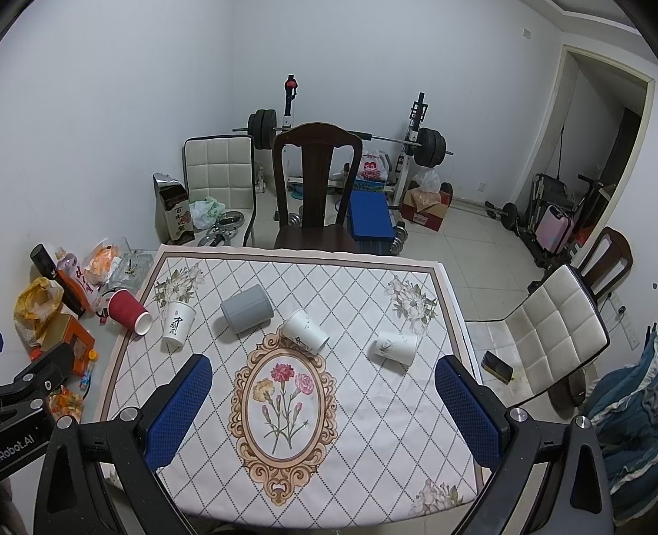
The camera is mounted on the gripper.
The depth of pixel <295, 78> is 5.7 ft.
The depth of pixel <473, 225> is 8.0 ft.
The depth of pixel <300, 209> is 7.2 ft.
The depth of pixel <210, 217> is 4.2 ft.
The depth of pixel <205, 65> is 3.9 ft.
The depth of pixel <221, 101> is 5.3 ft.
